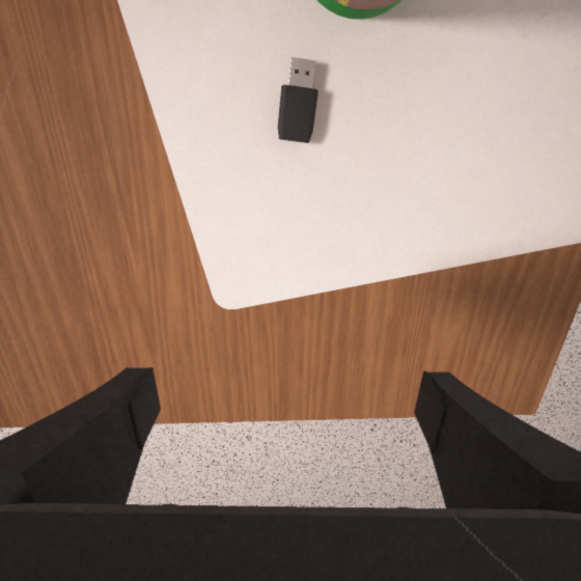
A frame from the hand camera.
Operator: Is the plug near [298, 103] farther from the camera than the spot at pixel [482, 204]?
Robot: no
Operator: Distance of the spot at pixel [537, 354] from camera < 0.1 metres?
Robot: no
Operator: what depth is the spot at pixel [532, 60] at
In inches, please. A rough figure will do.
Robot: 7 inches from the camera.
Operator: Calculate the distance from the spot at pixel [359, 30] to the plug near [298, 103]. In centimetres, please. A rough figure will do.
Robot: Just about 4 centimetres.
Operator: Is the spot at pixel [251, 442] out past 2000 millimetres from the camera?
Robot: no
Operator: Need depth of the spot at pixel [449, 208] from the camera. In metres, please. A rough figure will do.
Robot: Around 0.21 metres.
